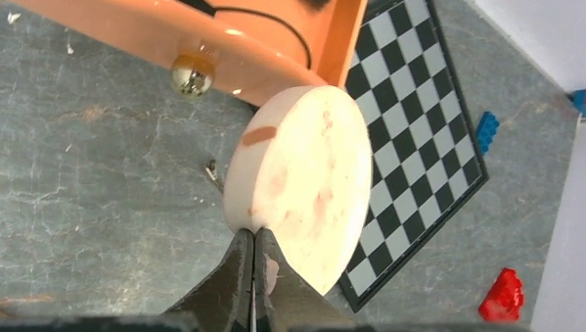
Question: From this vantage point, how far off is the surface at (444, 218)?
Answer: From the look of it, the surface at (444, 218) is 614 millimeters from the camera.

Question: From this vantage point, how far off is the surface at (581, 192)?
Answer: From the look of it, the surface at (581, 192) is 852 millimeters from the camera.

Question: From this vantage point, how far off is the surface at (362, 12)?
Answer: From the look of it, the surface at (362, 12) is 273 millimeters from the camera.

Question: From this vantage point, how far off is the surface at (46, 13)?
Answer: From the look of it, the surface at (46, 13) is 197 millimeters from the camera.

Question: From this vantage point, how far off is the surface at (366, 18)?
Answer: From the look of it, the surface at (366, 18) is 522 millimeters from the camera.

